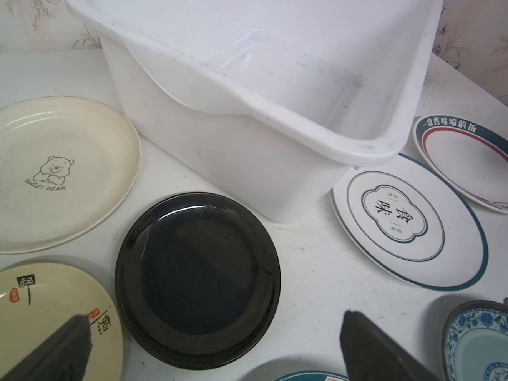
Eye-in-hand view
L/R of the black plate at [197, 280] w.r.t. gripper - left
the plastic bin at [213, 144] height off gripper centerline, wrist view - 7 mm up
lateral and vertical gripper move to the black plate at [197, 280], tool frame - 17 mm left and 100 mm down
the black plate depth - 244 mm
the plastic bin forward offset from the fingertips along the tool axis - 170 mm
